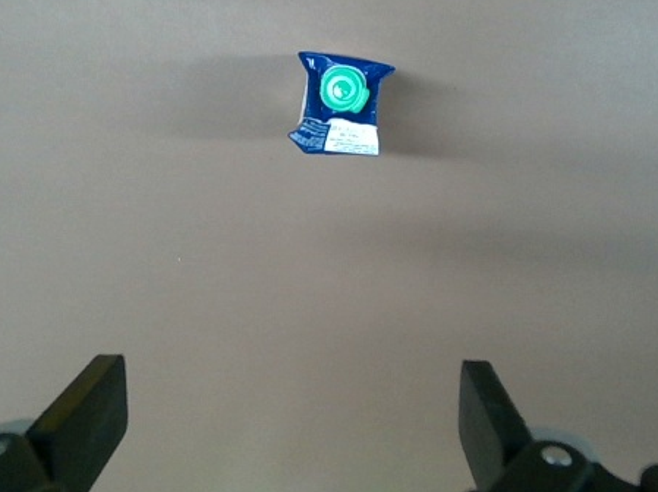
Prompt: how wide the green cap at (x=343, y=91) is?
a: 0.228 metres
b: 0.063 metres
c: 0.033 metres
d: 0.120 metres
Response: c: 0.033 metres

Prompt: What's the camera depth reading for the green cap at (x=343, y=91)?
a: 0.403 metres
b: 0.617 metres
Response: a: 0.403 metres

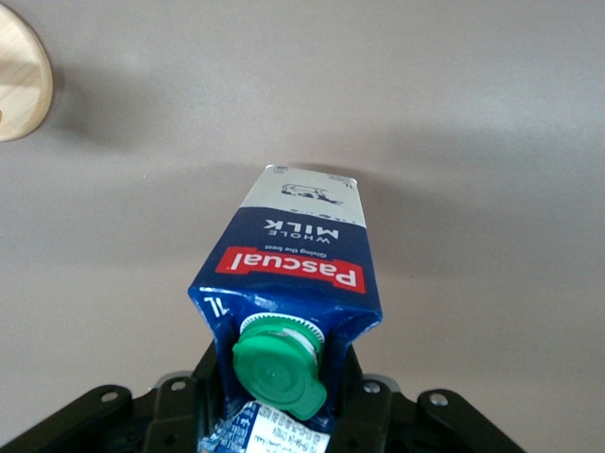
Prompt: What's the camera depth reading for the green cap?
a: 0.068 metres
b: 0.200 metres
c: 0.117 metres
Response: c: 0.117 metres

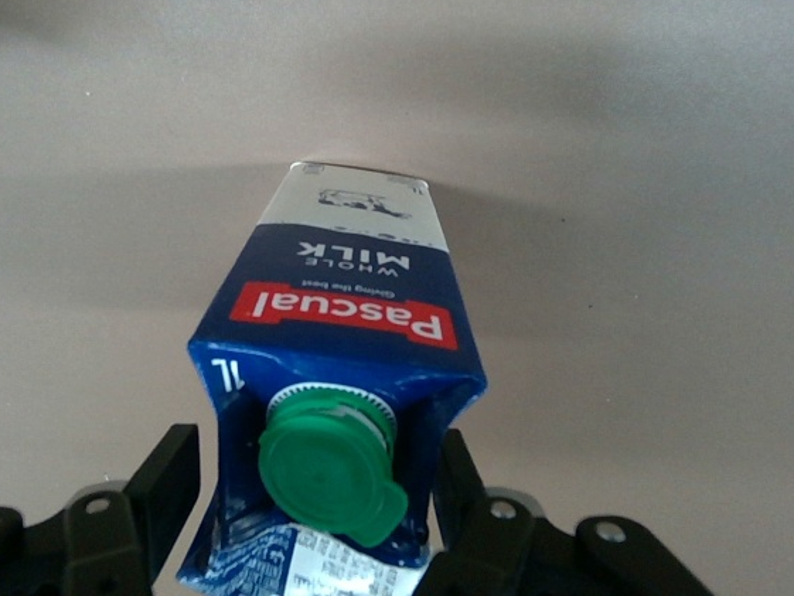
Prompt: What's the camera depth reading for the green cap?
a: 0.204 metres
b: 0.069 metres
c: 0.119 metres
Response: c: 0.119 metres

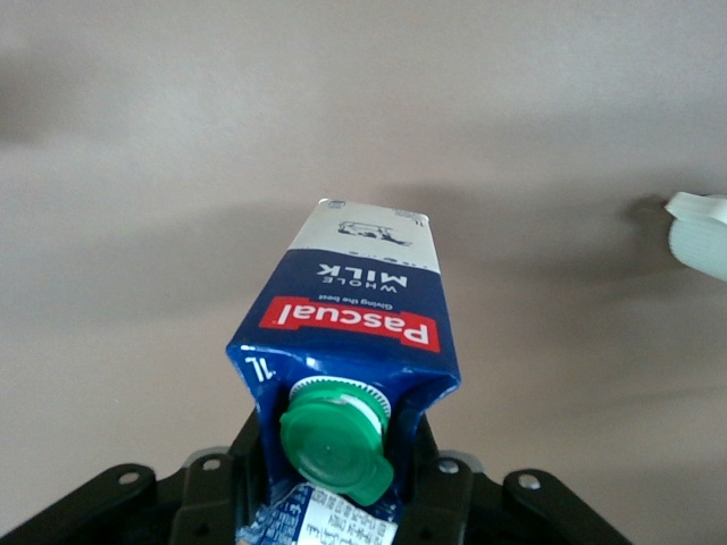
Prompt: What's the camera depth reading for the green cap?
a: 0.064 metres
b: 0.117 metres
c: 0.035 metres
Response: b: 0.117 metres

